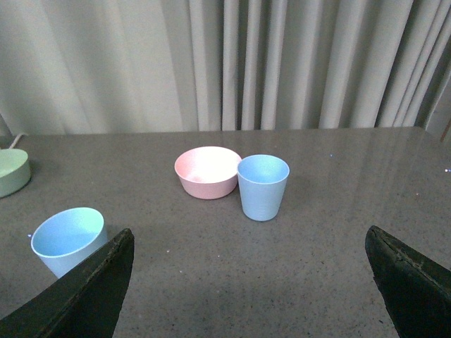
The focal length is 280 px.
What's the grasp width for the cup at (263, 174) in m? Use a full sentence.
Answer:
Measured across, the cup at (263, 174) comes to 0.066 meters.
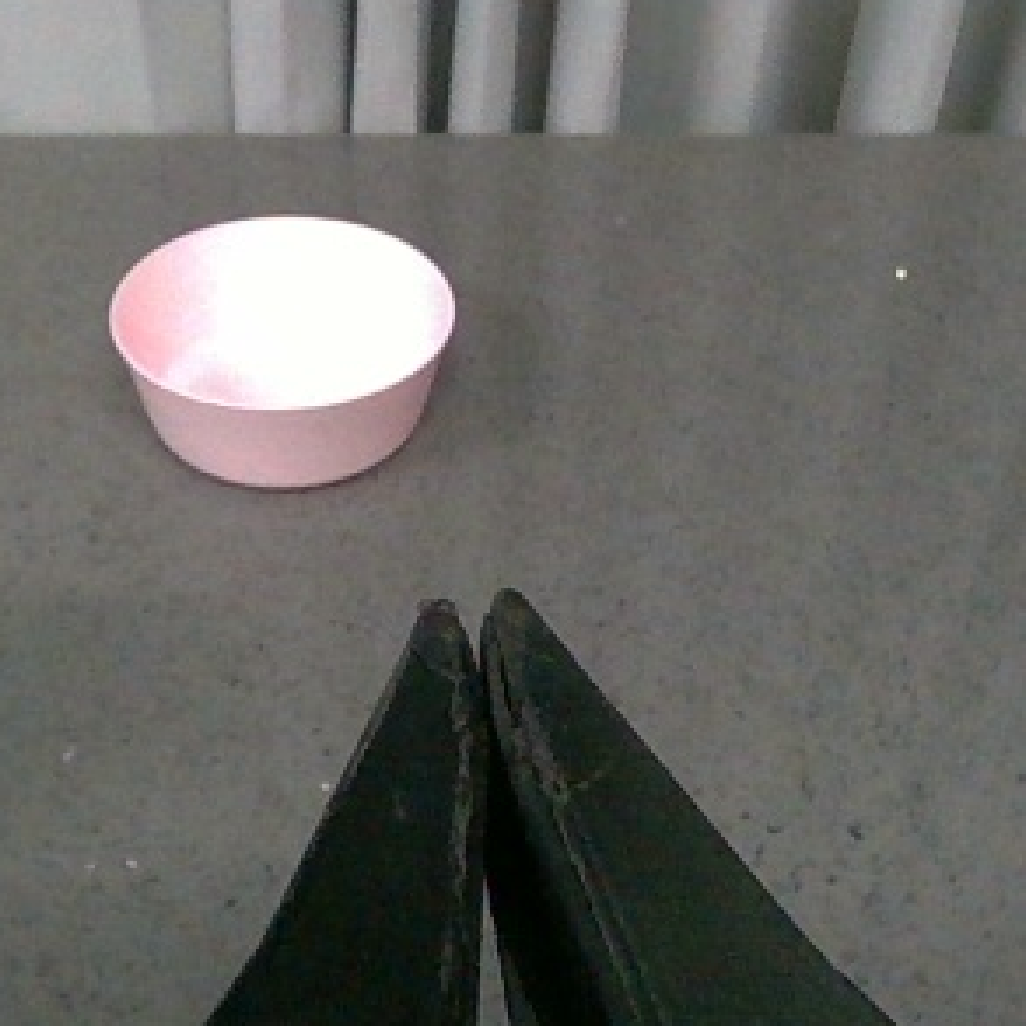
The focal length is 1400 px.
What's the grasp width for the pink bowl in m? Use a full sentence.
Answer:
Measured across, the pink bowl comes to 0.112 meters.
